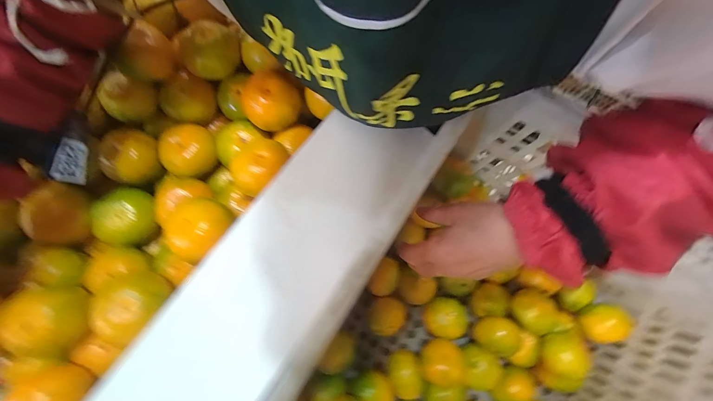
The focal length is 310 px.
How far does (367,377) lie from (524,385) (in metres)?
0.238

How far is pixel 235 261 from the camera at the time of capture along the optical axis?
0.290 meters

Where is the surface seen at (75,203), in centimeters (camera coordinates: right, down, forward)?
(-31.7, 0.3, 34.8)

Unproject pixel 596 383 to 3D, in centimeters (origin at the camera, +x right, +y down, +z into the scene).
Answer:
(36.2, 27.6, 46.5)

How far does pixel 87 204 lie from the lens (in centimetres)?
35.8

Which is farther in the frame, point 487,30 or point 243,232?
point 243,232

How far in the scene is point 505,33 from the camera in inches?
7.09

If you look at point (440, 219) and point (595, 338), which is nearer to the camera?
point (440, 219)

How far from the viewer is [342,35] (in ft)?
0.674

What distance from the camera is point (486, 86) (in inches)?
8.85

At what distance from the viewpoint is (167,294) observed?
0.314 meters

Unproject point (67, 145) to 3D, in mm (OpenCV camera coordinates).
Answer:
(-276, -52, 294)

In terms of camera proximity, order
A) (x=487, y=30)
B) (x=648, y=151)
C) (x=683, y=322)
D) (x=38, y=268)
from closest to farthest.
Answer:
(x=487, y=30)
(x=648, y=151)
(x=38, y=268)
(x=683, y=322)

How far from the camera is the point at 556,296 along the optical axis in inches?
19.80

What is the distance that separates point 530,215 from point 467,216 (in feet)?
0.174

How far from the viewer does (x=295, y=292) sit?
10.74 inches

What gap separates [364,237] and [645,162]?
0.674 ft

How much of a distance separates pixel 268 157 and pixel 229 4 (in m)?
0.138

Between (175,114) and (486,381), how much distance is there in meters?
0.576

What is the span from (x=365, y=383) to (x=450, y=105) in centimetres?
43.1

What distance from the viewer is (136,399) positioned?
0.258 m

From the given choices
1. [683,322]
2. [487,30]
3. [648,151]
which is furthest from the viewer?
[683,322]

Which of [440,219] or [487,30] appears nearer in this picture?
[487,30]
